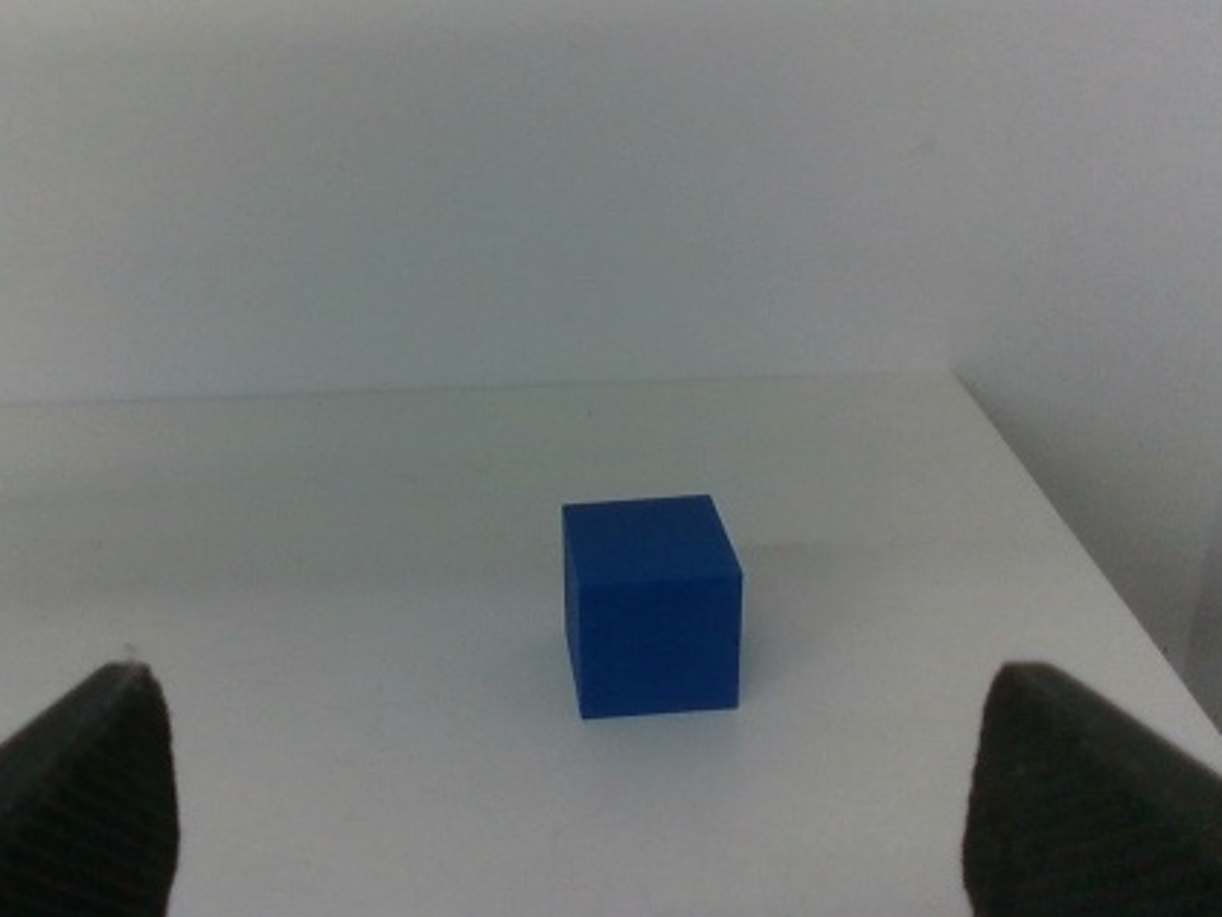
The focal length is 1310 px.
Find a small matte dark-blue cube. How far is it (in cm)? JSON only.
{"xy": [650, 606], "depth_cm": 39.5}
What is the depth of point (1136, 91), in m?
0.606
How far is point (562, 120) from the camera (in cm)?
61.2
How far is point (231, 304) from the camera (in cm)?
65.1
